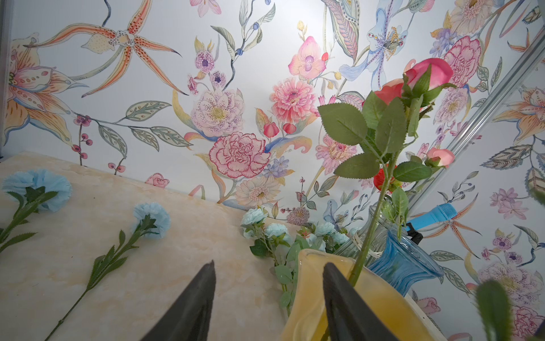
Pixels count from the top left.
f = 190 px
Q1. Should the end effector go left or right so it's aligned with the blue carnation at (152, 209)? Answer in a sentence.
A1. The answer is left.

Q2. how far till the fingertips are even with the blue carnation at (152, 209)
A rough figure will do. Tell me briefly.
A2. Close to 21 centimeters.

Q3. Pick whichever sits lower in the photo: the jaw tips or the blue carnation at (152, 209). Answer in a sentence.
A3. The jaw tips are lower in the photo.

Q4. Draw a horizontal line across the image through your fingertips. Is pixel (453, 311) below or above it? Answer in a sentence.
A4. Pixel (453, 311) appears below the fingertips in the image.

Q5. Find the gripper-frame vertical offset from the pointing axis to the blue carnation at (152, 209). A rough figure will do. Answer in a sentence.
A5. It's 13 centimeters down.

